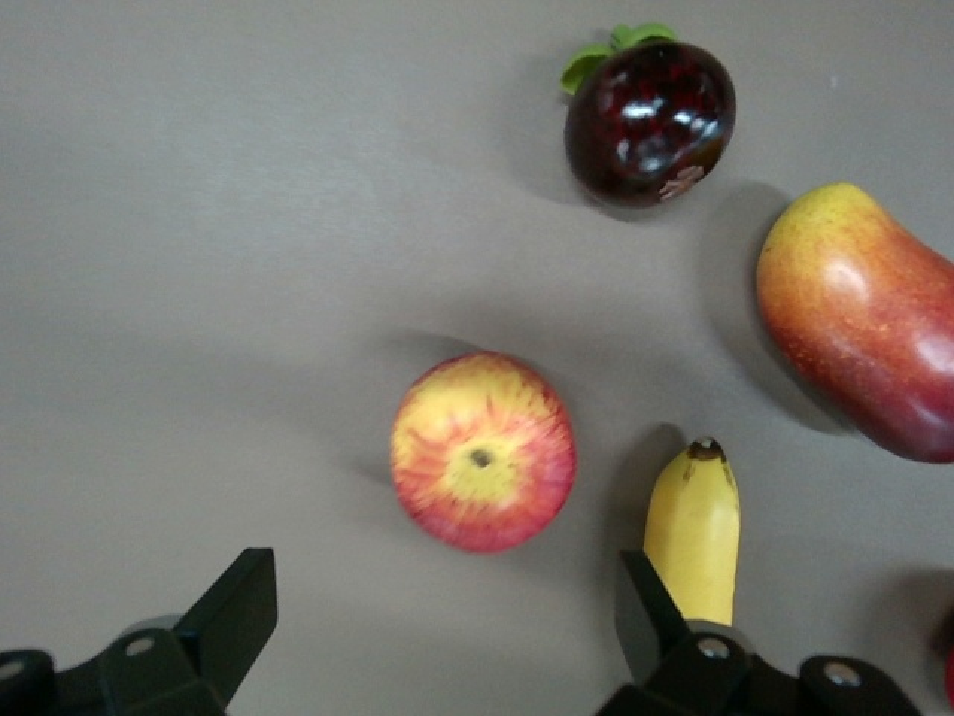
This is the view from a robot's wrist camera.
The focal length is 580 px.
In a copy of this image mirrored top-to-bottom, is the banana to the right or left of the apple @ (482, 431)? Right.
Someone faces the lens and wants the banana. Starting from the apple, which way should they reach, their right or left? Left.
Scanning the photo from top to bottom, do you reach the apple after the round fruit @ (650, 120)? Yes.
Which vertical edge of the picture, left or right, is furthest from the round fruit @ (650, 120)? Left.
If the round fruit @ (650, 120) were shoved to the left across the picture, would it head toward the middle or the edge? The middle.
